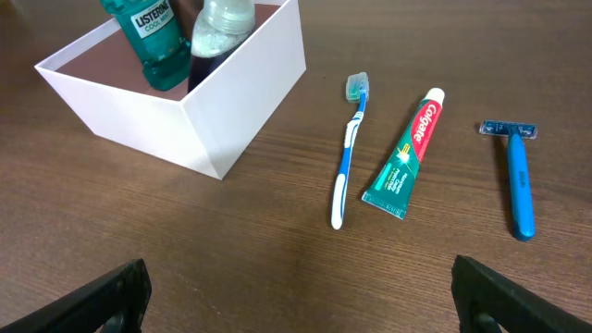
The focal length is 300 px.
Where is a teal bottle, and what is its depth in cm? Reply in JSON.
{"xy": [144, 17], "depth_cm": 32.8}
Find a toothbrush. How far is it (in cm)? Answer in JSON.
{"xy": [358, 83], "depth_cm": 32.7}
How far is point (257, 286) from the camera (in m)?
0.214
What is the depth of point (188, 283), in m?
0.223
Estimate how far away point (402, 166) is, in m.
0.245
